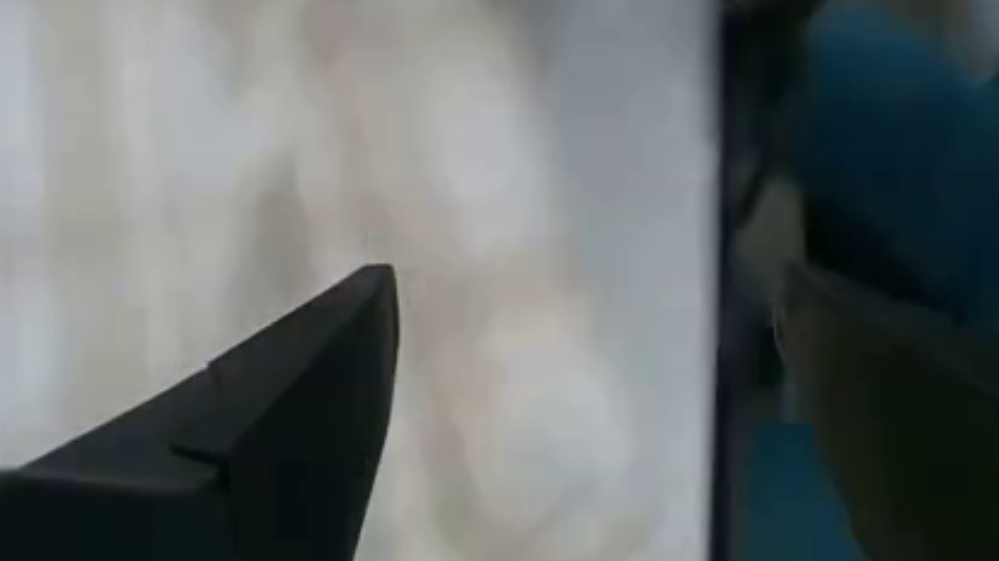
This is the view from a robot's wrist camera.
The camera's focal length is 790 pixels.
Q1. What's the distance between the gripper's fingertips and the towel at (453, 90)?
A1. Around 175 millimeters, I'd say.

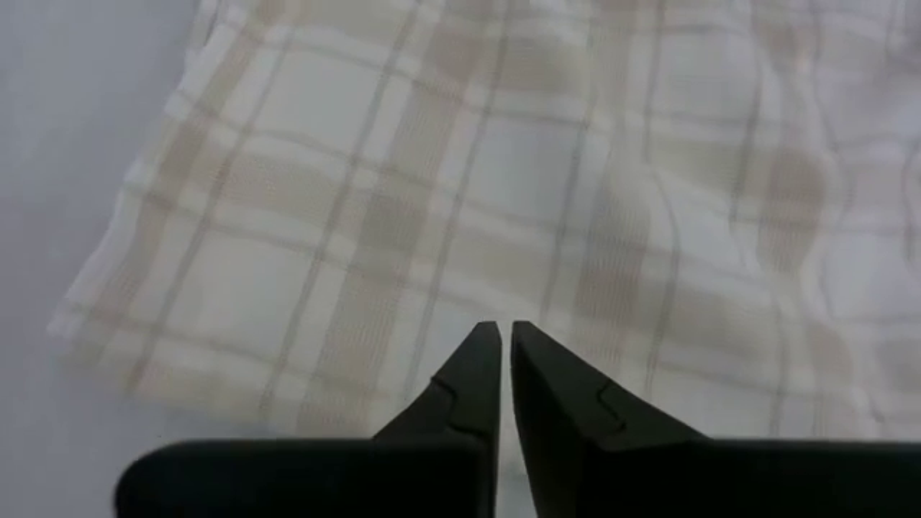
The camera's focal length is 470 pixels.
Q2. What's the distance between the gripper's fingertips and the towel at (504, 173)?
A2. Around 83 millimeters, I'd say.

